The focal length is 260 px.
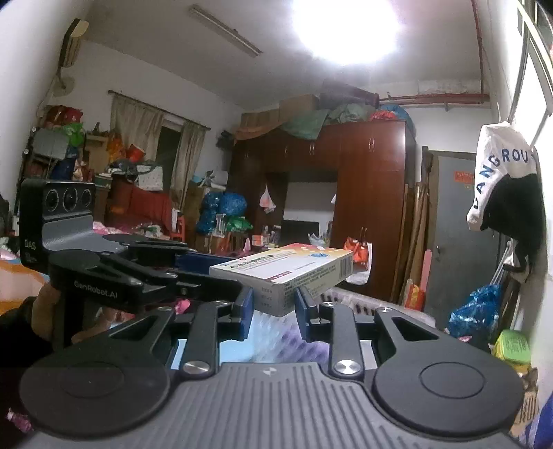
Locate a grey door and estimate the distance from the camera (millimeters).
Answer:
(453,235), 2188 millimeters

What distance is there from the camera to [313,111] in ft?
10.289

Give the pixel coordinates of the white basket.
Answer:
(349, 301)

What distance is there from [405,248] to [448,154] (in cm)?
126.7

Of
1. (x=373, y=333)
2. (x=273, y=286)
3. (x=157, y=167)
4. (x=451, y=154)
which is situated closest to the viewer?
(x=373, y=333)

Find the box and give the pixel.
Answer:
[287, 268]

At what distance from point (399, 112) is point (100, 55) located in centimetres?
429.1

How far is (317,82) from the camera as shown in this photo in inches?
128.73

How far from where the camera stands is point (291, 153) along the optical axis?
10.748 feet

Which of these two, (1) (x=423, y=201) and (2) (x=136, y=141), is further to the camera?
(2) (x=136, y=141)

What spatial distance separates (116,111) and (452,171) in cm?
436.9

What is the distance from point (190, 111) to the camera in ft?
12.570

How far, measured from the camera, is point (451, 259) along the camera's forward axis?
2172mm

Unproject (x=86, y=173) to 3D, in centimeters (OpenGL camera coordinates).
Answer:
(-222.6, 68.6, -243.5)

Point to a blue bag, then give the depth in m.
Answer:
(474, 311), 1.156 m

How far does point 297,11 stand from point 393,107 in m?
1.596

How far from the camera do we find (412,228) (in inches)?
97.84

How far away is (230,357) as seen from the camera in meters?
0.407

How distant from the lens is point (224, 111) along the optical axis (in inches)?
166.95

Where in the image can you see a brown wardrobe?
[366,193]

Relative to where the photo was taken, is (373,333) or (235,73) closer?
(373,333)

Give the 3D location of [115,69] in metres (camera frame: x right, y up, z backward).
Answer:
(-2.380, 2.432, -2.780)
